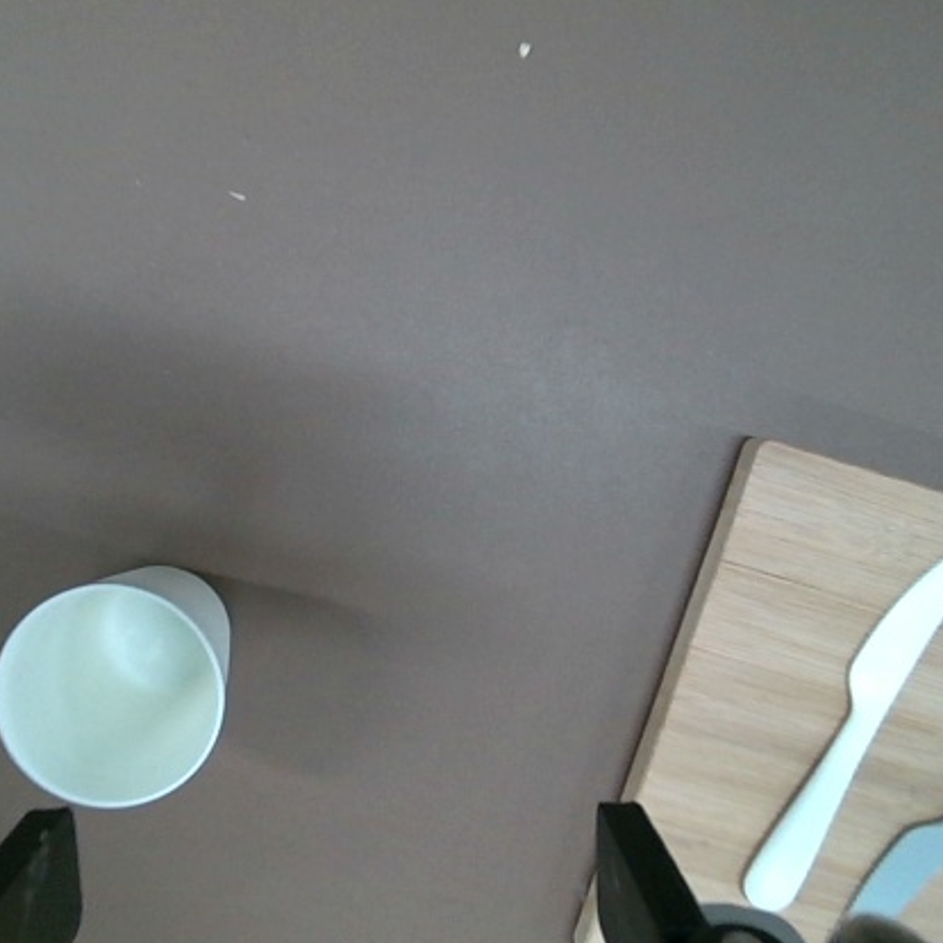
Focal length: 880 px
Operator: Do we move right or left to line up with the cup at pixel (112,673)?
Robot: left
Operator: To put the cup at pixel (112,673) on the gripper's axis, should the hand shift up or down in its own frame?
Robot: down
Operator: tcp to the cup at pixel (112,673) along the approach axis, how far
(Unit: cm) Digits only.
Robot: 19.5
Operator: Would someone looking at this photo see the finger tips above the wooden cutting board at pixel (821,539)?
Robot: no
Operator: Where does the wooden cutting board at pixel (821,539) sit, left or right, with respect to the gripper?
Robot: right
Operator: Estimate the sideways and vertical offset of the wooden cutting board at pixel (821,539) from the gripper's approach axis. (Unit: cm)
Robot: right by 18.5; up by 2.0
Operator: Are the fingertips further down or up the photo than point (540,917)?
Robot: up
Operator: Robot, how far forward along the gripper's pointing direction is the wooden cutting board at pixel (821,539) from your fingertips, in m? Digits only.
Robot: 0.192
